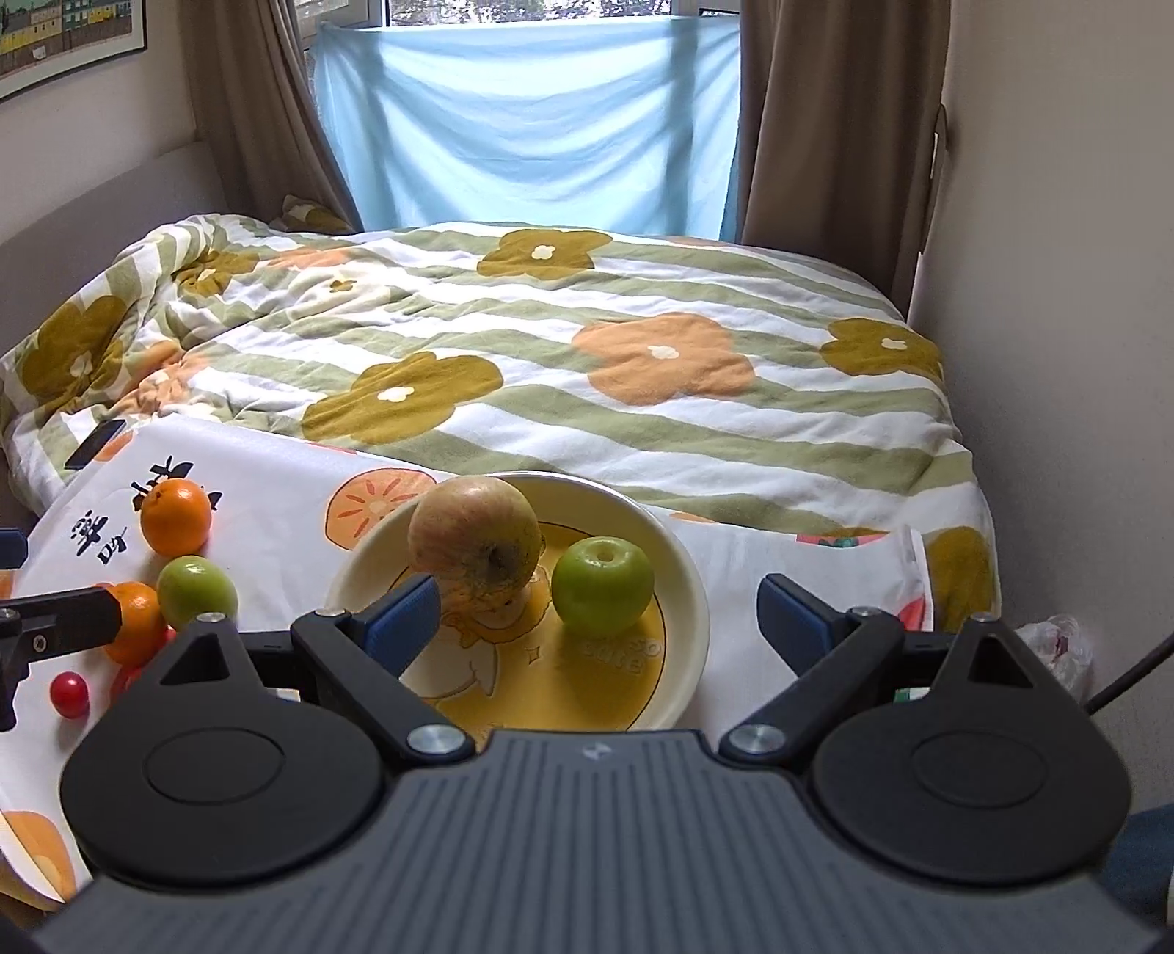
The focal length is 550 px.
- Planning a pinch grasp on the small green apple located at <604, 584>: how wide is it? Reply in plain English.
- Edge to edge, the small green apple located at <604, 584> spans 5.2 centimeters.
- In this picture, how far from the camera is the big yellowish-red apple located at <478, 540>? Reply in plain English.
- Relative to the camera, the big yellowish-red apple located at <478, 540> sits at a depth of 26.3 centimeters.
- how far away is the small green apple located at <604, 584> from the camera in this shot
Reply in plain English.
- As far as I can tell, the small green apple located at <604, 584> is 26.1 centimeters from the camera.
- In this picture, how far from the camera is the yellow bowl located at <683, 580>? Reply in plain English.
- The yellow bowl located at <683, 580> has a depth from the camera of 28.2 centimeters.
